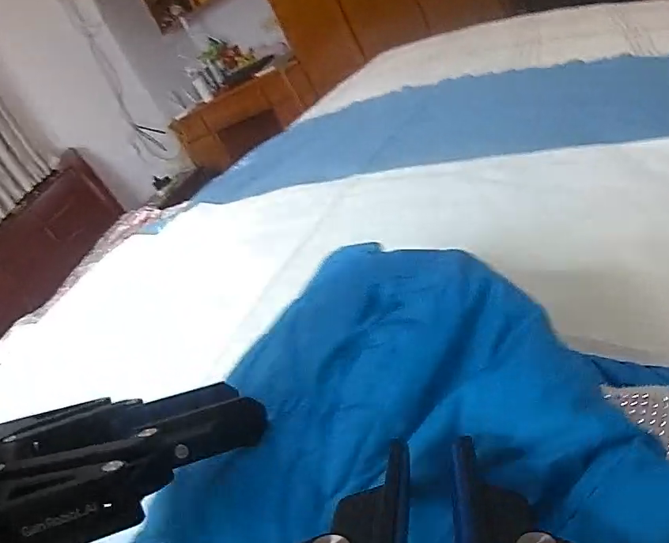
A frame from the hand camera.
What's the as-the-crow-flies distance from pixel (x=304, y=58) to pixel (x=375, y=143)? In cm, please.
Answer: 195.9 centimetres
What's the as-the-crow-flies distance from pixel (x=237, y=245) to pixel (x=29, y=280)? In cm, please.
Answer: 219.6 centimetres
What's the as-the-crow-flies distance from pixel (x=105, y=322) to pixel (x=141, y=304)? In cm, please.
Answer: 8.4 centimetres
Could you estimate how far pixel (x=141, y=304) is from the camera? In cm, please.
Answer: 61.7 centimetres
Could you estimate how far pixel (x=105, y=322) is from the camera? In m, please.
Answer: 0.648 metres
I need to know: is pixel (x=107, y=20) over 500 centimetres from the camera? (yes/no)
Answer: no
